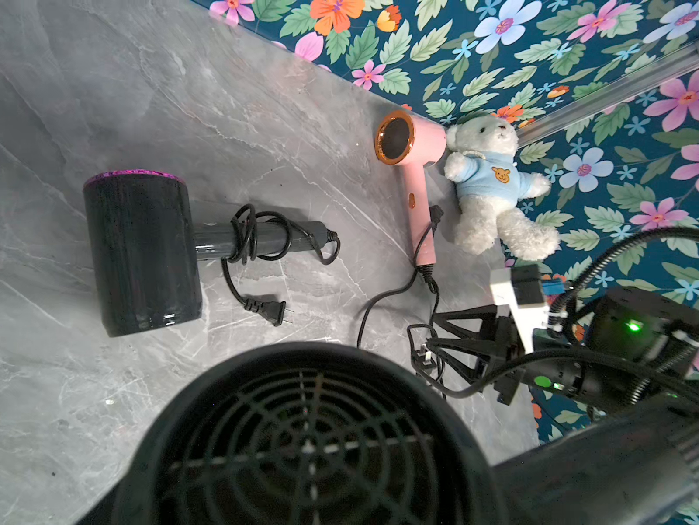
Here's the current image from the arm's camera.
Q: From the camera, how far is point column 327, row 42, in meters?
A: 0.432 meters
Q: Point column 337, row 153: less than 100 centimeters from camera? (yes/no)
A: yes
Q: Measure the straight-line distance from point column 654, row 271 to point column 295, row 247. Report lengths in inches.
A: 29.3 inches
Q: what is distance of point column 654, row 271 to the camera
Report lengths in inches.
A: 26.1 inches
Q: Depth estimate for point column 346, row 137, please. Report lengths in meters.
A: 0.471 meters
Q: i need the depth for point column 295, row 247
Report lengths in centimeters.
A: 32.9 centimeters
